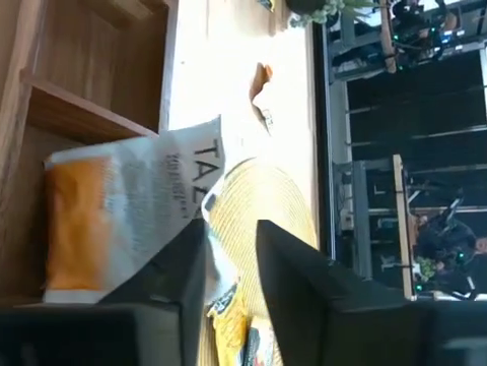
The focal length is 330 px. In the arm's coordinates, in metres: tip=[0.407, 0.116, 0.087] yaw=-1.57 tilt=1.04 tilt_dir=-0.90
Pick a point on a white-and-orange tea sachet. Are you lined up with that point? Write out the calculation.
White-and-orange tea sachet: pixel (122, 220)
Going straight down, the gripper lands at: (67, 240)
Gap right in the picture ≈ -0.012 m (measured parallel to the ground, though from here the point appears right of the landing spot)
Gap up in the picture ≈ 0.007 m
Picture right, in the arm's axes = (cos(yaw), sin(yaw)) = (cos(-1.57), sin(-1.57)) = (0.001, -1.000)
Picture up, in the arm's axes = (-sin(yaw), cos(yaw)) = (1.000, 0.001)
Move = gap right · picture right + gap up · picture up = -0.012 · (0.001, -1.000) + 0.007 · (1.000, 0.001) = (0.007, 0.012) m
Target = tip + move = (0.407, 0.116) + (0.007, 0.012) = (0.414, 0.128) m
Distance to move = √(0.007² + 0.012²) = 0.014 m
Lined up (within 0.02 m)? 0.014 < 0.02, so yes
